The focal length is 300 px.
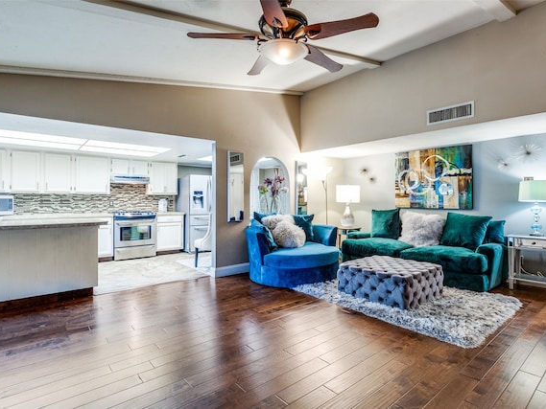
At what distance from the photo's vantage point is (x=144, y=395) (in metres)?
1.88

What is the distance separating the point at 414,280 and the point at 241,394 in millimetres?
2146

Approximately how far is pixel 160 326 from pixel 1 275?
2.03 metres

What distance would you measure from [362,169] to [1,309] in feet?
19.3

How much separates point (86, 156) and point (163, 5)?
458 cm

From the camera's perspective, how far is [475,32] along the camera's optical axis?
3418 mm

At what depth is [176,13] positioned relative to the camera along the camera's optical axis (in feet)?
8.79

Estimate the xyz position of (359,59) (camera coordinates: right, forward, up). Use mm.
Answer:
(1181, 4081, 1977)

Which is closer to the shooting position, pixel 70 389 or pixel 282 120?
pixel 70 389

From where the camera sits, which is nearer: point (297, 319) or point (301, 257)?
point (297, 319)

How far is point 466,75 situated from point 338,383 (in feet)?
12.0

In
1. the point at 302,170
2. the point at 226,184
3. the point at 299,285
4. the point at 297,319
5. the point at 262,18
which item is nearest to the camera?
the point at 262,18

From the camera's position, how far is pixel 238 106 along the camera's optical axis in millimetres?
4984

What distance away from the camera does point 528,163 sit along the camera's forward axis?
410 cm

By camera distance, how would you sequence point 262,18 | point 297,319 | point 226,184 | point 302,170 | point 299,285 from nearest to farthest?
point 262,18 → point 297,319 → point 299,285 → point 226,184 → point 302,170

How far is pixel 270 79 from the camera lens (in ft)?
15.5

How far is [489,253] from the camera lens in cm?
375

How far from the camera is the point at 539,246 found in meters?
3.69

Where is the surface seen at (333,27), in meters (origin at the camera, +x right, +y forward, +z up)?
(0.45, 2.22, 1.32)

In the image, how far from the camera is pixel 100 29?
8.89 ft

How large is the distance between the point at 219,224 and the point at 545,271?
4.68 meters

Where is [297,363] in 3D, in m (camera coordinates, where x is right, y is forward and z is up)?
(0.18, 2.21, -1.17)

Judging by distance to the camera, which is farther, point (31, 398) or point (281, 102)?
point (281, 102)
